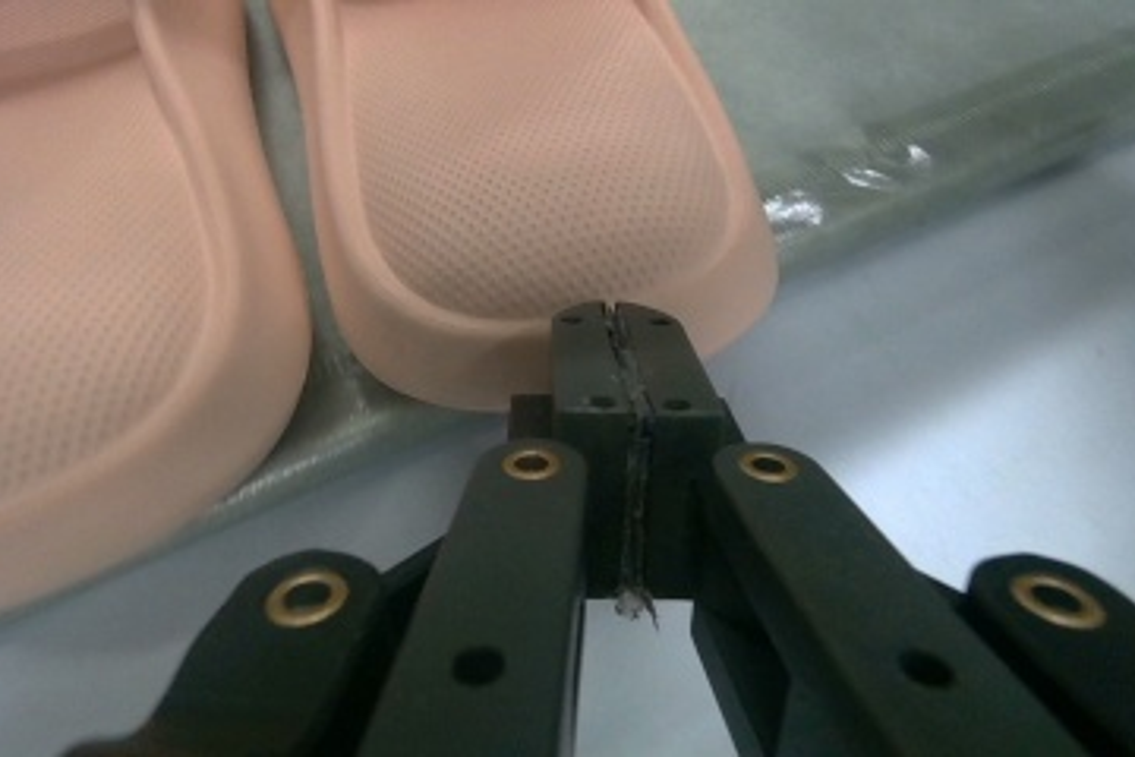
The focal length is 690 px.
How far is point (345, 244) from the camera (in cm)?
12.6
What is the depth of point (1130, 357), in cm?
14.9
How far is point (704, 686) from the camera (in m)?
0.115
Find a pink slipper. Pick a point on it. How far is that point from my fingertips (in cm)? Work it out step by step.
Where the fingertips would meet: pixel (625, 391), depth ~ 11.2 cm
Pink slipper: pixel (528, 175), depth ~ 12.8 cm
Forward = object depth - fingertip depth = 12.8 - 11.2 = 1.6 cm
Right of the fingertips ~ -1.7 cm
Down from the fingertips ~ -4.0 cm
Total distance = sqrt(forward**2 + right**2 + down**2) = sqrt(1.6**2 + (-1.7)**2 + (-4.0)**2) = 4.6 cm
